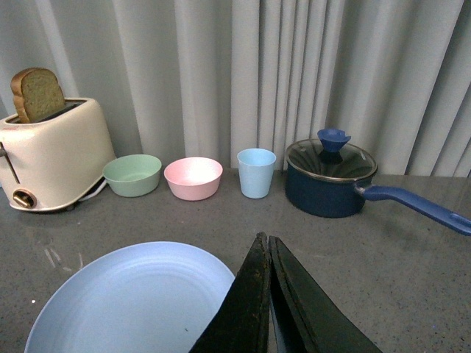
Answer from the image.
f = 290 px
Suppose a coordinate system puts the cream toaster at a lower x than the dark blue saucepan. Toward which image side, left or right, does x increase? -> right
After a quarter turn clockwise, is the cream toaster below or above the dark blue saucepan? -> above
